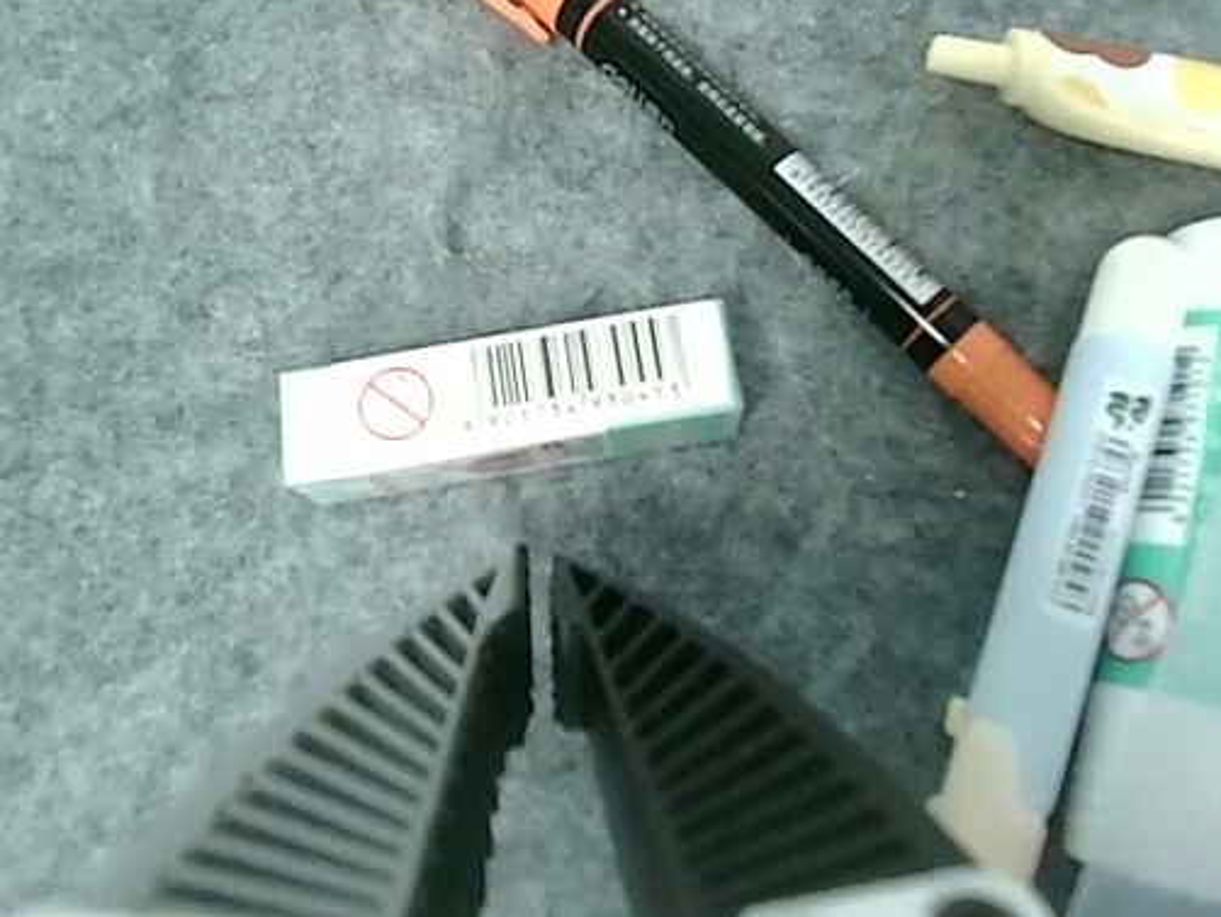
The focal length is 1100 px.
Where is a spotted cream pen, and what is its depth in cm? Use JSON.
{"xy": [1146, 91], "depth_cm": 15.1}
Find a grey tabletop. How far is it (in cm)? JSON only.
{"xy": [64, 110], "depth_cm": 17.2}
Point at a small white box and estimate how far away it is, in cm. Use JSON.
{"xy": [509, 397], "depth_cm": 14.1}
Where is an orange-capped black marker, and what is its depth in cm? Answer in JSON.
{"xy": [733, 139], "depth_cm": 15.4}
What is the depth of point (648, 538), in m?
0.152
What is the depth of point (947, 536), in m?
0.150
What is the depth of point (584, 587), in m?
0.128
